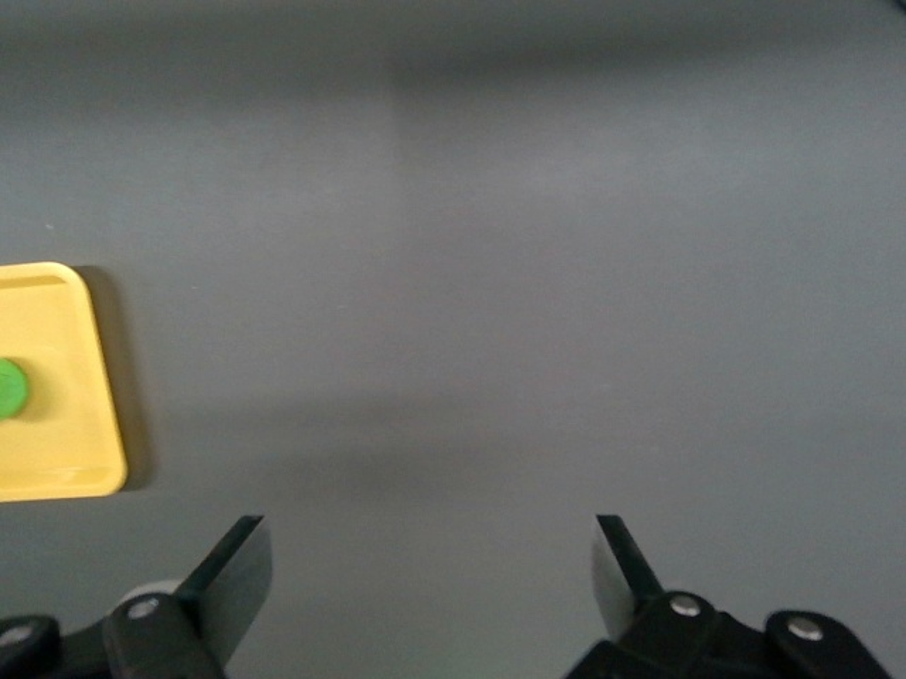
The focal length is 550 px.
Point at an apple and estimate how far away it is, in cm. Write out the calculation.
Location: (10, 386)
Opposite edges: (14, 364), (14, 415)
Size in the image = 415 - 364 = 51 px
Physical size ~ 5.8 cm
Depth = focal length * physical size / size in the image = 550 * 5.8 / 51 = 62.5 cm
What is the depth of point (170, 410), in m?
0.616
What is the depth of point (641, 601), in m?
0.112
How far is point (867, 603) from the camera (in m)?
0.595
